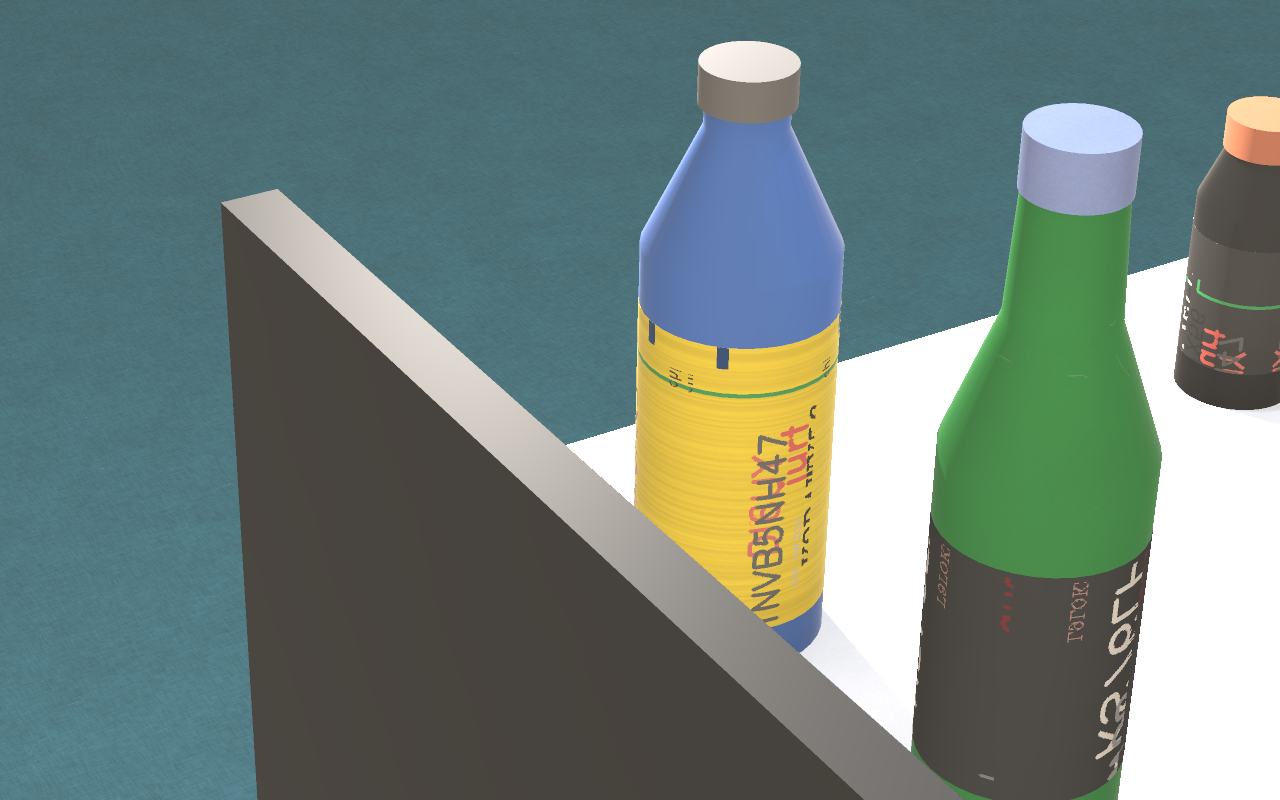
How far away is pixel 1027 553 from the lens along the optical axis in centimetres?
75.6

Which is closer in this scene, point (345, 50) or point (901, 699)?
point (901, 699)

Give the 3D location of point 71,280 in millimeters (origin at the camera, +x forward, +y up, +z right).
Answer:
(3014, 125, -593)

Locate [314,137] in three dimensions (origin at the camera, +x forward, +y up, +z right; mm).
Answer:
(3323, 302, -375)

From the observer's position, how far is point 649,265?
86.3cm

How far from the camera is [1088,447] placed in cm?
74.5

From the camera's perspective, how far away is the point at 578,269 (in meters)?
3.056

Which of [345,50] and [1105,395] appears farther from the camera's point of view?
[345,50]

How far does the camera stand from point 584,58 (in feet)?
11.585

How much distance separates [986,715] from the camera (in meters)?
0.785

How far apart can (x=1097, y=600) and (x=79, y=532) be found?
194.2cm

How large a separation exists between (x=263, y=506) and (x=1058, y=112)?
1.125 feet

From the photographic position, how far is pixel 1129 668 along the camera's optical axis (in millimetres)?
791

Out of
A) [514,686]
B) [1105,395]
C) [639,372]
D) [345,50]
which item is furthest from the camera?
[345,50]

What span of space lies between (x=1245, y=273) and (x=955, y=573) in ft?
1.009

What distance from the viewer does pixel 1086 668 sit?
77.6 centimetres

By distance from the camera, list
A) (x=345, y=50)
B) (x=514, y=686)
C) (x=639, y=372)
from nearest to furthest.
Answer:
(x=514, y=686)
(x=639, y=372)
(x=345, y=50)

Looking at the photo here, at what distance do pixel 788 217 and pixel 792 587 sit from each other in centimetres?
12.7

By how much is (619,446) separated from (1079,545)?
1.001 feet

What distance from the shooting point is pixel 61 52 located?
11.540 ft

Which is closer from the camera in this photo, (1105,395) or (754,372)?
(1105,395)

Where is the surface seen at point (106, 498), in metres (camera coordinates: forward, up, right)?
(2.652, -0.090, -0.490)

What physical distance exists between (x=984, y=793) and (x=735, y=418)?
0.465 ft
